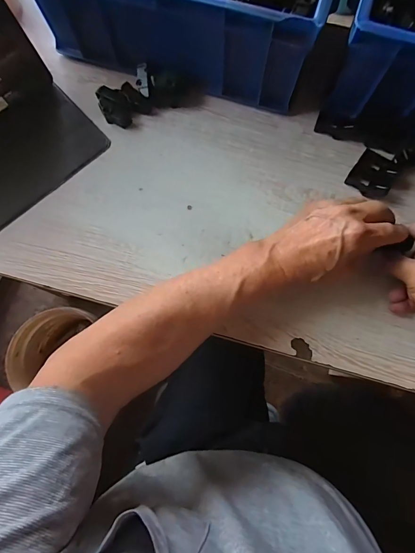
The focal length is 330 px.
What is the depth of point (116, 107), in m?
0.43
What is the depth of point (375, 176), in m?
0.40
